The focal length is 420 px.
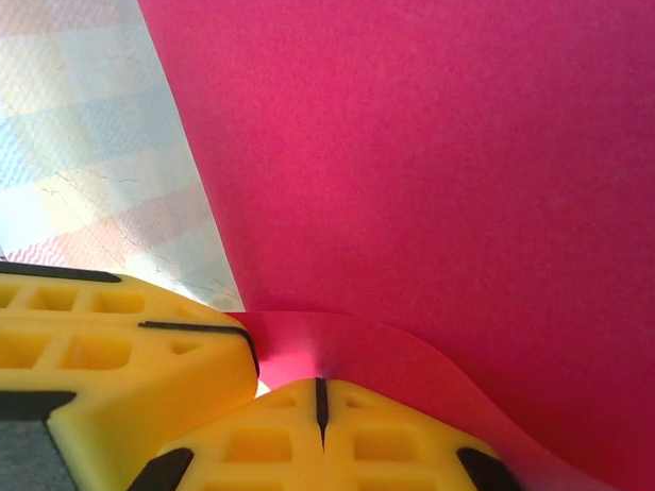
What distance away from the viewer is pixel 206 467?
0.192 feet

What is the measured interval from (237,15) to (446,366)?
63 millimetres

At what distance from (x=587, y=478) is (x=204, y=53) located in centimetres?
8.7

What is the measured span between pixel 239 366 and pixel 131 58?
0.07 m

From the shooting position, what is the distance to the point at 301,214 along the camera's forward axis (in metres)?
0.07

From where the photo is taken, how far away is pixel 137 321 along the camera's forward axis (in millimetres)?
82

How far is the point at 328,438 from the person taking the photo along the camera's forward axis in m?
0.07

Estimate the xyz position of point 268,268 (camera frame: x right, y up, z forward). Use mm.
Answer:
(-13, -5, 88)

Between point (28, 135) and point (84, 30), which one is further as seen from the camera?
point (28, 135)

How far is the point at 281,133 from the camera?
0.07 meters

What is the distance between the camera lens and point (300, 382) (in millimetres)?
89

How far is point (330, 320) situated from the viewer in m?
0.08

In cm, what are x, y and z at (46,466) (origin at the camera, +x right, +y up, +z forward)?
(-4.0, -3.1, 5.7)

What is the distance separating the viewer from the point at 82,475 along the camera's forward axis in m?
0.06

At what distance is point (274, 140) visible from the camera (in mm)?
71

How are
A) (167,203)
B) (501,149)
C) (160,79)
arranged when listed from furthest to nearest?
(167,203) > (160,79) > (501,149)

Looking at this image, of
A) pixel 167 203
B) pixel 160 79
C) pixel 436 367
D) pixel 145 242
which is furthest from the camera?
pixel 145 242

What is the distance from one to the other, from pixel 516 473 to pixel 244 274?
65mm

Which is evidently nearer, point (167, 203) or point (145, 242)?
point (167, 203)

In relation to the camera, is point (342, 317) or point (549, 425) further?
point (342, 317)

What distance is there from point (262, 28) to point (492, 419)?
2.65 inches

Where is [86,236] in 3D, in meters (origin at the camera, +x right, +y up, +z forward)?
(-0.111, 0.004, 0.189)
